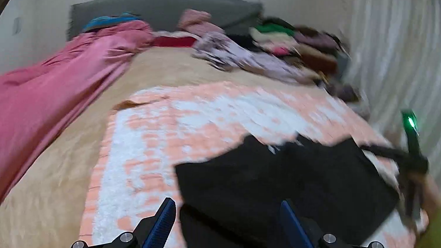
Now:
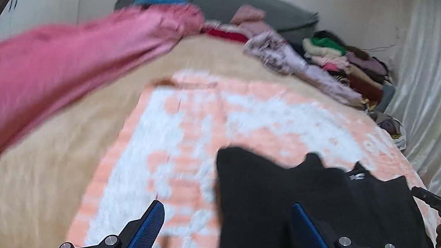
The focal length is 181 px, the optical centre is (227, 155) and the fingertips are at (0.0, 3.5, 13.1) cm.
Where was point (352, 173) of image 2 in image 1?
[295, 144]
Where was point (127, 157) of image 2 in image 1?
[109, 168]
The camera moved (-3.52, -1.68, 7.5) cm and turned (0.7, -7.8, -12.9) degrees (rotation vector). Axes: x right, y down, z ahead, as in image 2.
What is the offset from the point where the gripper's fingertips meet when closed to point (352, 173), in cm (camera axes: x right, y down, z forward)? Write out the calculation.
Same point in image 1: (295, 144)
Lens distortion: too large to triangulate
Depth ~ 23.8 cm
Right of the camera ~ 20.0 cm
Down from the camera ~ 2.8 cm
Offset = (right, down, depth) - fingertips = (20.0, 2.8, 23.8) - (0.0, 3.5, 13.1) = (20.0, -0.7, 10.7) cm
Between the fingers? no
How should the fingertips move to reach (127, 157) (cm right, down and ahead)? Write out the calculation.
Same point in image 1: (109, 168)
Lens distortion: too large to triangulate
Depth ~ 18.5 cm
Right of the camera ~ -11.6 cm
Down from the camera ~ 0.2 cm
Offset = (right, down, depth) - fingertips = (-11.6, 0.2, 18.5) - (0.0, 3.5, 13.1) = (-11.6, -3.3, 5.4) cm
Between the fingers? no
